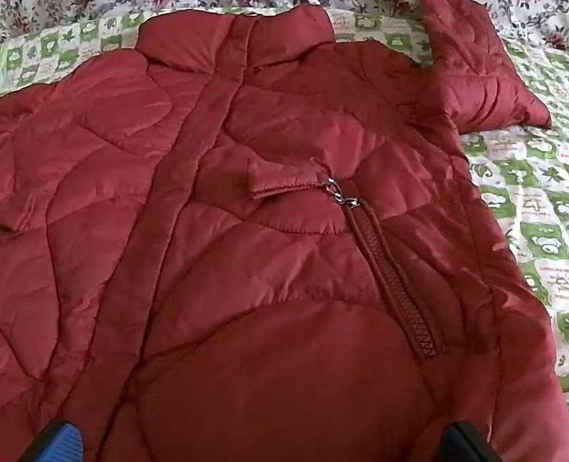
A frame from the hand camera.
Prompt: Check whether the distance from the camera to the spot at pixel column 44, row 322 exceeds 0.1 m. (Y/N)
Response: Y

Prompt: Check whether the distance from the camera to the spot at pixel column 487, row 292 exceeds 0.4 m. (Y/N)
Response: N

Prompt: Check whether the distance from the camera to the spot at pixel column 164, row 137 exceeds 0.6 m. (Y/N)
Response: N

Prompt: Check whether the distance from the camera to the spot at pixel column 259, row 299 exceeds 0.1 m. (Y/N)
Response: Y

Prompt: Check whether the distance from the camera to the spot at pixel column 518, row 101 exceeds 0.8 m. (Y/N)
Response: N

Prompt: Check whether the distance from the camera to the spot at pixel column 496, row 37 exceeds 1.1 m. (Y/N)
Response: N

